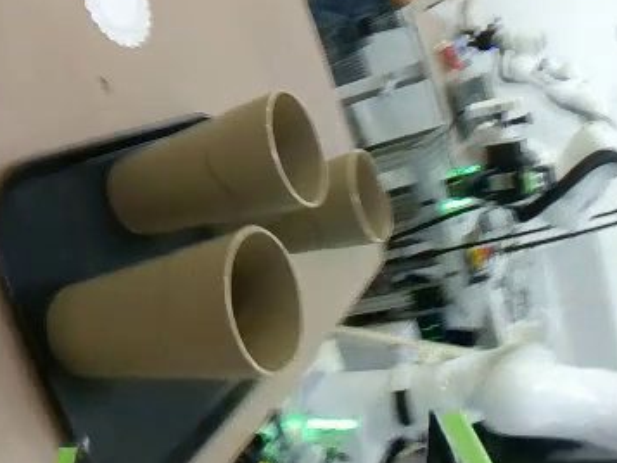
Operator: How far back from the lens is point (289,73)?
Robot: About 0.876 m.
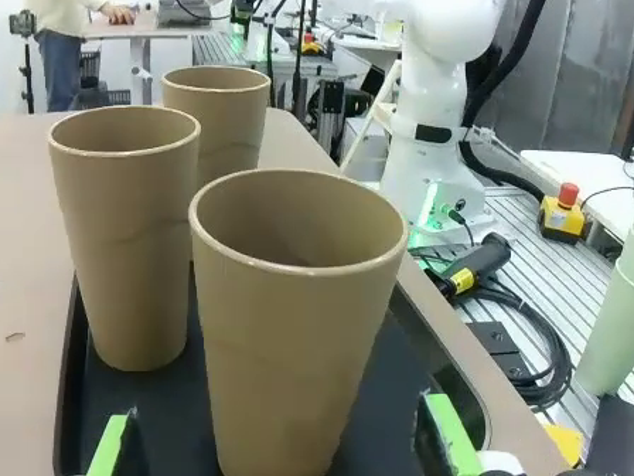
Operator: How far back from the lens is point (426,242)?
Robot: About 0.771 m.
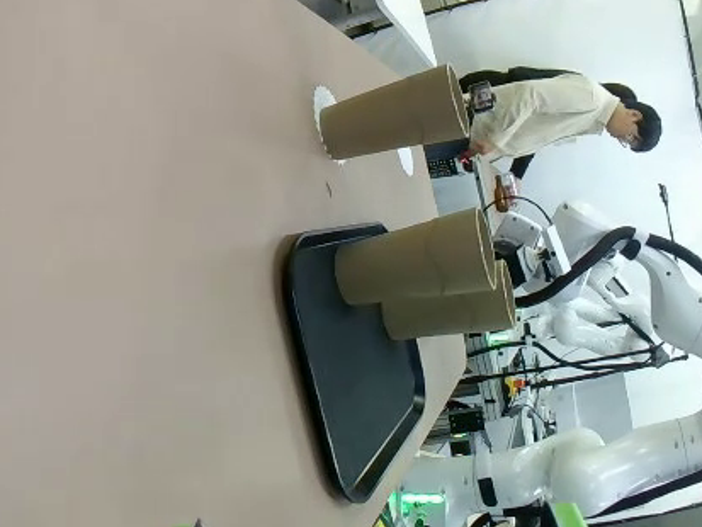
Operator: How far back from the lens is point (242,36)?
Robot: About 0.562 m.
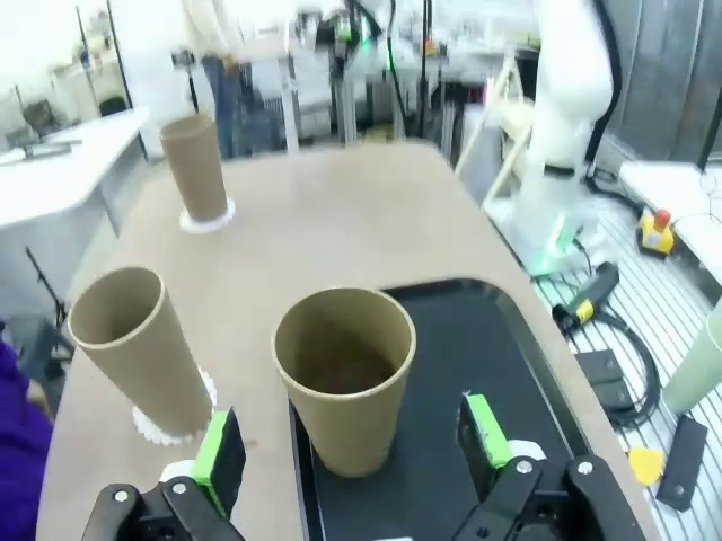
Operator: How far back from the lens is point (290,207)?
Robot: About 0.648 m.
